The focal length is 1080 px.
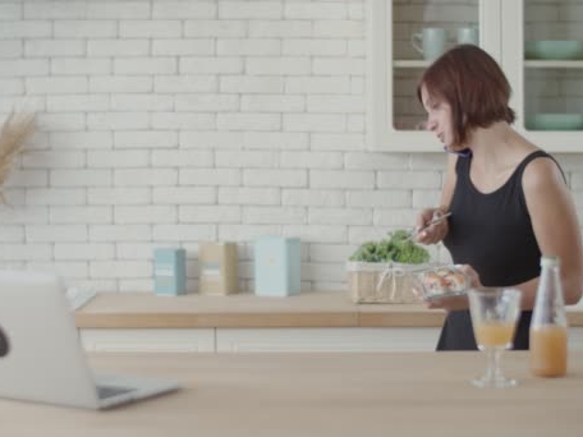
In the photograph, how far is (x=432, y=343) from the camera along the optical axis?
3.84 metres

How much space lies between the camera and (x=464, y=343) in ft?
10.1

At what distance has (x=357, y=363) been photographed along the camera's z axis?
7.81 feet

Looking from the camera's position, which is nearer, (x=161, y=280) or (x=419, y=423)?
(x=419, y=423)

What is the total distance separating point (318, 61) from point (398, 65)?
1.43 feet

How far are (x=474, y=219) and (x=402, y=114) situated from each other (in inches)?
44.2

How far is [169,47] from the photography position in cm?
441

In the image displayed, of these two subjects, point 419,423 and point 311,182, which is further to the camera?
point 311,182

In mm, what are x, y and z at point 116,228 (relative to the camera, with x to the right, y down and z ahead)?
(-721, 40, 4430)

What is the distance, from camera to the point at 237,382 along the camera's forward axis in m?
2.19

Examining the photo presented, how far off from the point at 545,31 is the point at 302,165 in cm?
109

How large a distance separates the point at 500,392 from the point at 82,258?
2683mm

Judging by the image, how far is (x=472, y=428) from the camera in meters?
1.81

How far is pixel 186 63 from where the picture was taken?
440 cm

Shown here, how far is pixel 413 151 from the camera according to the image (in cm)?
411

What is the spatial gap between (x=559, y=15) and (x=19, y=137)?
7.00ft

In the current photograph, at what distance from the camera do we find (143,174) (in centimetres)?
442

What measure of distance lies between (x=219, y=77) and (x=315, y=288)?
0.95 metres

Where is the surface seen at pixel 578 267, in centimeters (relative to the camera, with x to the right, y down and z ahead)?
(75, 13, 282)

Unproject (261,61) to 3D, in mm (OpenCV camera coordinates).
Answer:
(-123, -641, 4405)

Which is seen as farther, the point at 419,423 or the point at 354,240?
the point at 354,240
